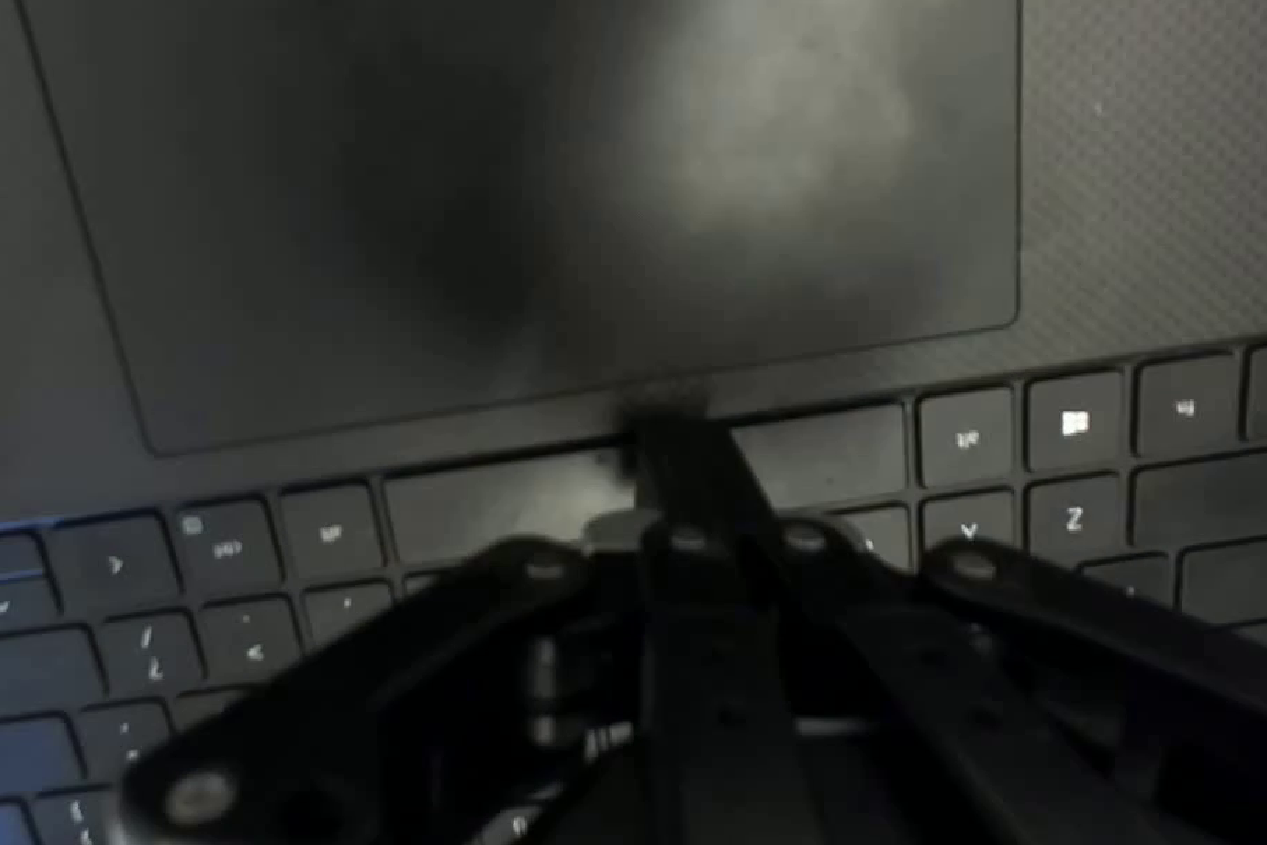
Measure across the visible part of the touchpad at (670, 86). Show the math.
True size ≈ 14.2 cm
Edges: (74, 177), (1007, 36)
Size in pixels = √((1007 - 74)² + (177 - 36)²) = 944 px
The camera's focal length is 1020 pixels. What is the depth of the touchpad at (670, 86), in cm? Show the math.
Distance from the camera = focal length × true size / size in pixels = 1020 × 14.2 / 944 = 15.3 cm
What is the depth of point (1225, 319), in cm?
16.9
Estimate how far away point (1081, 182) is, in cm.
16.1
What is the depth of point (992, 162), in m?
0.159
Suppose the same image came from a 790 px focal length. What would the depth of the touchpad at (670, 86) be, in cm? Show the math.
Distance from the camera = focal length × true size / size in pixels = 790 × 14.2 / 944 = 11.9 cm
